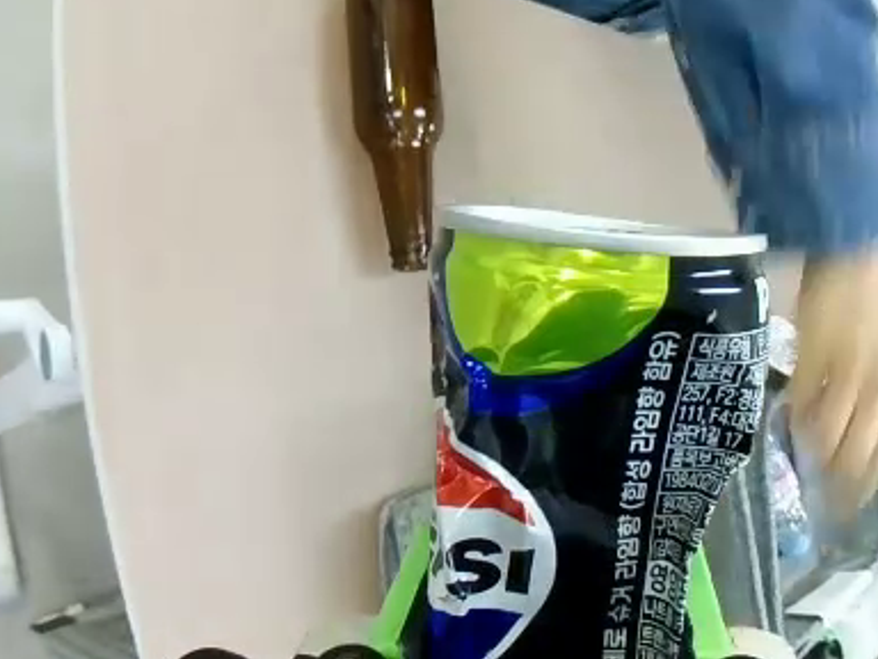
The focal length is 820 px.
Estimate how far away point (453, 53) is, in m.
0.613
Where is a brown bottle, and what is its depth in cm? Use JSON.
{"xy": [394, 99], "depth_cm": 48.2}
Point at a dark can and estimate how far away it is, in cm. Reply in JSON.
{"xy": [597, 477], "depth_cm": 11.1}
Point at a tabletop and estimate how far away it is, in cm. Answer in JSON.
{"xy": [216, 314], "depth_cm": 42.5}
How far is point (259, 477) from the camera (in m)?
0.428
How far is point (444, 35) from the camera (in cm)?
60.5
